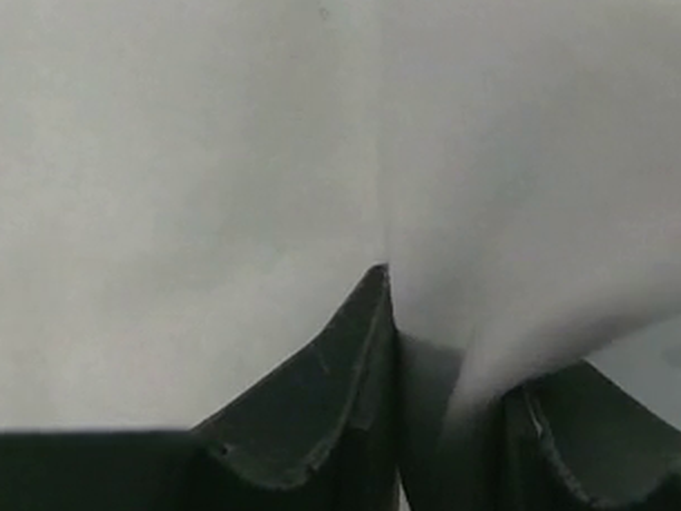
viewer distance to pixel [639, 360] (centimeters): 17
viewer distance to pixel [331, 447] (centimeters): 8
viewer distance to pixel [606, 101] (centimeters): 13
viewer distance to pixel [586, 190] (centimeters): 13
viewer distance to pixel [659, 81] (centimeters): 13
